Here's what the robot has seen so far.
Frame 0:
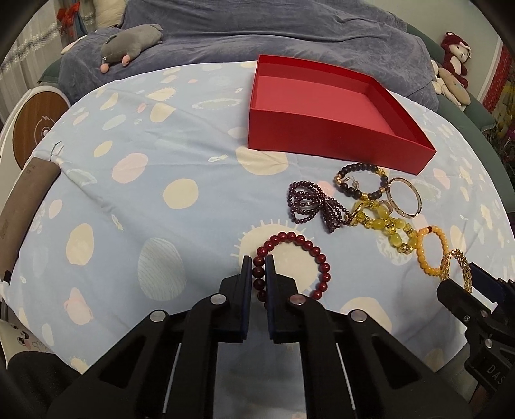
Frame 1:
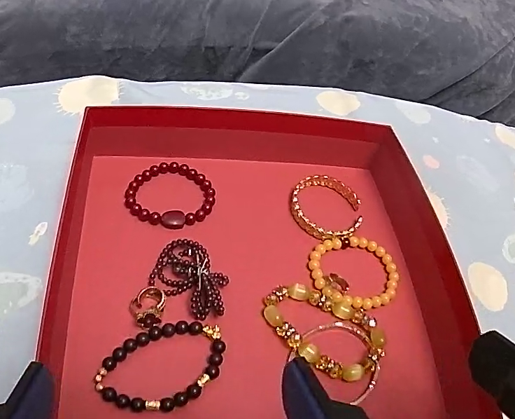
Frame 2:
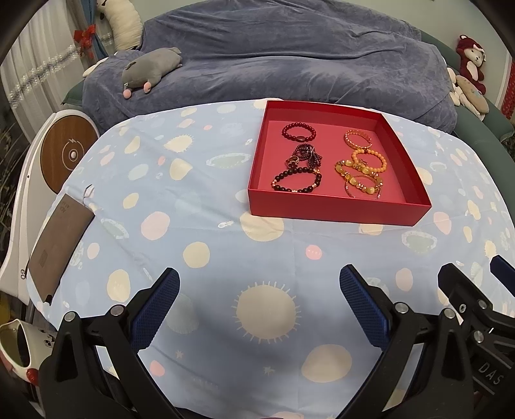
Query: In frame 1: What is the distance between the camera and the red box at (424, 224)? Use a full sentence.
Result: The z-distance from the camera to the red box at (424, 224) is 0.292 m.
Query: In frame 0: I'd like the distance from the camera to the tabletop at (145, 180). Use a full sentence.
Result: The camera sees the tabletop at (145, 180) at a depth of 0.178 m.
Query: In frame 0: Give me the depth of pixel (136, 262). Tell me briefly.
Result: The range from the camera to pixel (136, 262) is 0.135 m.
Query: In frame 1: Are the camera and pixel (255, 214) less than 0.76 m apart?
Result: yes
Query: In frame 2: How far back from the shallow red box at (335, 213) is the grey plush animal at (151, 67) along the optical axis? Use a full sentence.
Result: Measured from the camera, the grey plush animal at (151, 67) sits behind the shallow red box at (335, 213) by 0.502 m.
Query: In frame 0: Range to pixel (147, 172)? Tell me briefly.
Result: Pixel (147, 172) lies at roughly 0.184 m from the camera.
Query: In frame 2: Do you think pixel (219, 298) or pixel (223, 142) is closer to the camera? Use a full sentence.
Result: The nearer to the camera, of pixel (219, 298) and pixel (223, 142), is pixel (219, 298).
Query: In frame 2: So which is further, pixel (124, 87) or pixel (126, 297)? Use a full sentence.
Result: Checking pixel (124, 87) against pixel (126, 297), the farther from the camera turns out to be pixel (124, 87).
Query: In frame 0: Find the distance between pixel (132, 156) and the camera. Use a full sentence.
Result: Seen from the camera, pixel (132, 156) lies at a depth of 0.196 m.
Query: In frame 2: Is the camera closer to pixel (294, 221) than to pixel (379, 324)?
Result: no
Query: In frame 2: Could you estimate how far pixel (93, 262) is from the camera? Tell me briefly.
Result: The depth at pixel (93, 262) is 0.219 m.
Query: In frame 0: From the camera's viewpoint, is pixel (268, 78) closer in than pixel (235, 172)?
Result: no
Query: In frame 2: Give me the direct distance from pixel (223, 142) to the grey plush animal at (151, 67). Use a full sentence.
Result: The 3D distance between pixel (223, 142) and the grey plush animal at (151, 67) comes to 0.868 m.
